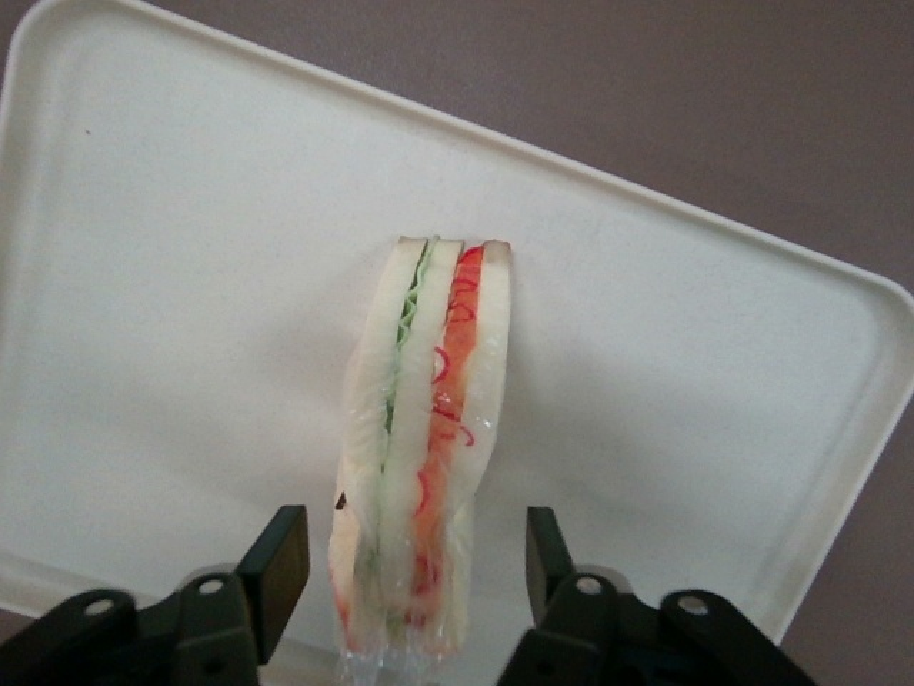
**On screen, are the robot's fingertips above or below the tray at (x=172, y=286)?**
Below

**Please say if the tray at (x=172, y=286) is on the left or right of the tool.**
Left

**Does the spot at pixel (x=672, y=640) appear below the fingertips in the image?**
Yes

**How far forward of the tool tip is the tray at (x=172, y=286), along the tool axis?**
8 centimetres

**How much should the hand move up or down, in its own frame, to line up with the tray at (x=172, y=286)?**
Up 7 centimetres

